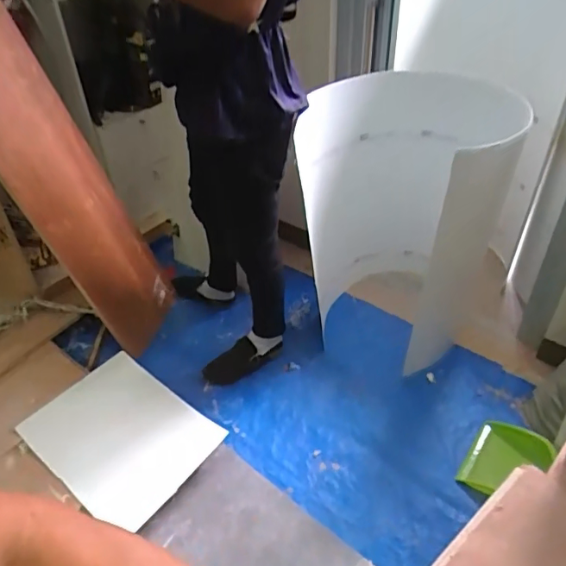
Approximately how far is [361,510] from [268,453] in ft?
1.037

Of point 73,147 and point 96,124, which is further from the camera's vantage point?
point 96,124

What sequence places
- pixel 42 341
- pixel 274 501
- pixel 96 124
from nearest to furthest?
pixel 274 501, pixel 42 341, pixel 96 124

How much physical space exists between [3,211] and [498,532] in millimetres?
1951

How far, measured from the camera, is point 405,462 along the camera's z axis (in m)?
1.513

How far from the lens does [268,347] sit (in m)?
1.752

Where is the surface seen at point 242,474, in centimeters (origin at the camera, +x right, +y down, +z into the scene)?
(-11.8, 55.1, 149.4)

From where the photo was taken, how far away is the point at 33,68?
5.305 ft

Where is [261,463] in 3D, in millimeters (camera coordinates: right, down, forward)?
(-61, 524, 1503)

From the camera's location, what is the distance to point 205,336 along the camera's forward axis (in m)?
1.931

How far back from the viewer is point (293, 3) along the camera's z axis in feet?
3.039

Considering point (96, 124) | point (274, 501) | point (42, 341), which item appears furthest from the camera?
point (96, 124)

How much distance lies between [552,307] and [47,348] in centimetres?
166.4

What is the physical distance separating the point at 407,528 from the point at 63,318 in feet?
4.507

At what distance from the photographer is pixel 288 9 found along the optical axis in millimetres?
918

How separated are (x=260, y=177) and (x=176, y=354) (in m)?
0.858

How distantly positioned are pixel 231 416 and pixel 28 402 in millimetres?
644

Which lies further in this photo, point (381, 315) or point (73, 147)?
point (381, 315)

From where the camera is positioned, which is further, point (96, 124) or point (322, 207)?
point (96, 124)

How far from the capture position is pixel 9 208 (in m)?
1.904

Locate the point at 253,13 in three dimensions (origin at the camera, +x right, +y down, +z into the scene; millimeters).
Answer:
(-46, -419, 806)

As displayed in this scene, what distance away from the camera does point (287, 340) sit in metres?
1.770

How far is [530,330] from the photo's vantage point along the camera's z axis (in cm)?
162.2
